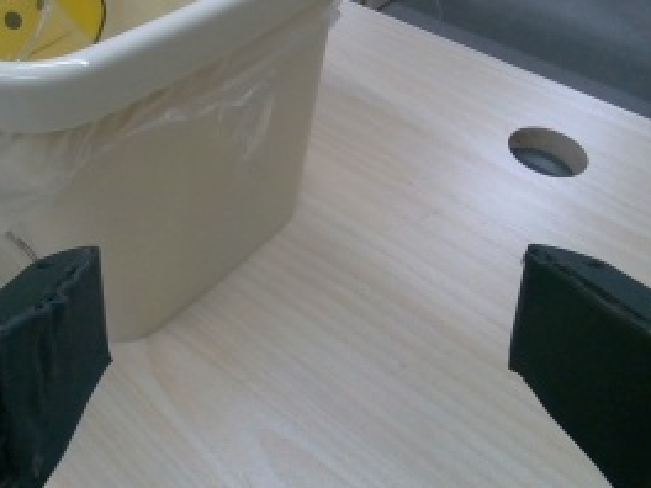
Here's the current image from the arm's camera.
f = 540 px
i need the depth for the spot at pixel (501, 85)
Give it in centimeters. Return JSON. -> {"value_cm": 40.7}
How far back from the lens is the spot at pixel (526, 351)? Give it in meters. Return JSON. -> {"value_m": 0.094}
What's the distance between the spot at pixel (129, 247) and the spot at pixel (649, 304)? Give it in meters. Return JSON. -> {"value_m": 0.165}
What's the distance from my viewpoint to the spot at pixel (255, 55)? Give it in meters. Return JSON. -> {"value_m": 0.178}
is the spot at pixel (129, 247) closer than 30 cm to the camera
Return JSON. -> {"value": true}
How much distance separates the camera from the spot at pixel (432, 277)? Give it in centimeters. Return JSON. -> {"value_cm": 28.4}
